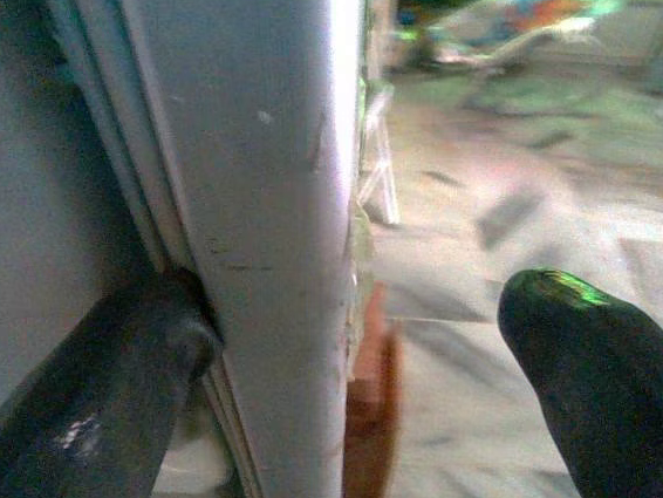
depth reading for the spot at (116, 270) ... 9 centimeters
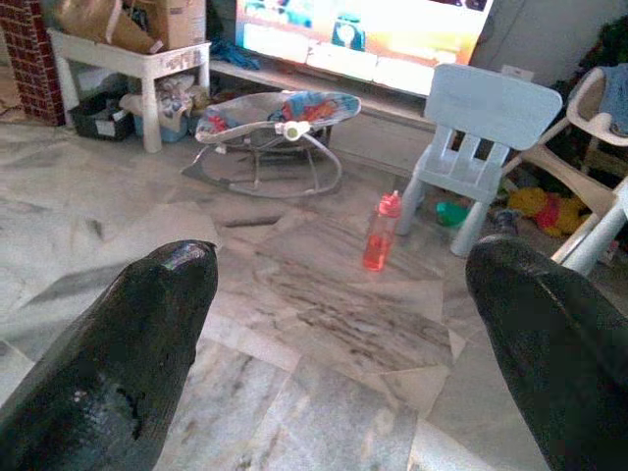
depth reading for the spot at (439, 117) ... 125 centimeters
